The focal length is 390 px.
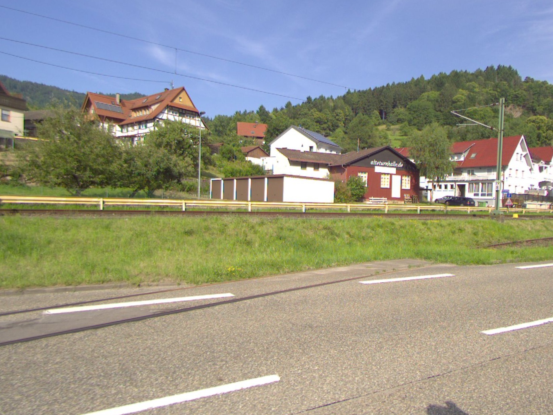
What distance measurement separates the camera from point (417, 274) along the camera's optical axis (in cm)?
931

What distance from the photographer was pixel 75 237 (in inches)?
387

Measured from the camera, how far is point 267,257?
1007cm

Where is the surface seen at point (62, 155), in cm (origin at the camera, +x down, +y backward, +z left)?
(-310, -2492, 1314)

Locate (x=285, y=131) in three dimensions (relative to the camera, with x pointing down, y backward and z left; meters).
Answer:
(-12.96, -69.28, -1.61)

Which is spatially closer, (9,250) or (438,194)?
(9,250)

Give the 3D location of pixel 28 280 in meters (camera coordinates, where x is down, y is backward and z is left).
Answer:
(1.22, -7.07, 4.31)

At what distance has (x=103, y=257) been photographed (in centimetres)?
856

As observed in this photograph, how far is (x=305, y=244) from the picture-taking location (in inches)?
490

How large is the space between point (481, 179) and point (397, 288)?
61573 mm

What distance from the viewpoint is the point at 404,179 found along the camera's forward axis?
56235 millimetres

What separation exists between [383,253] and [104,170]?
71.7 ft

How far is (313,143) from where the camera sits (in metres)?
65.8

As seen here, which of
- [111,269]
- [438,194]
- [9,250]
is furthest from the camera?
[438,194]

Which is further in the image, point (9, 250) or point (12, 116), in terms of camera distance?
point (12, 116)

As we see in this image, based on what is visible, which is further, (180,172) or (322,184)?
(322,184)

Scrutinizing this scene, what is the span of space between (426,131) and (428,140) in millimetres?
1261

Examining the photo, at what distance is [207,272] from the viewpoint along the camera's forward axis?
27.9 ft

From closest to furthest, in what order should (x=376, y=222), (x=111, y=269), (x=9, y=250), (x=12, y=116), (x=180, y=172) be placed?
(x=111, y=269)
(x=9, y=250)
(x=376, y=222)
(x=180, y=172)
(x=12, y=116)

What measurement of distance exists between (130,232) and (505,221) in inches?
945

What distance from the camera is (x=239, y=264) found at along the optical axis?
9.42 meters

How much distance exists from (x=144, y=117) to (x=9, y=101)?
2026 cm

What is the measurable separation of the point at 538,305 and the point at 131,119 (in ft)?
237
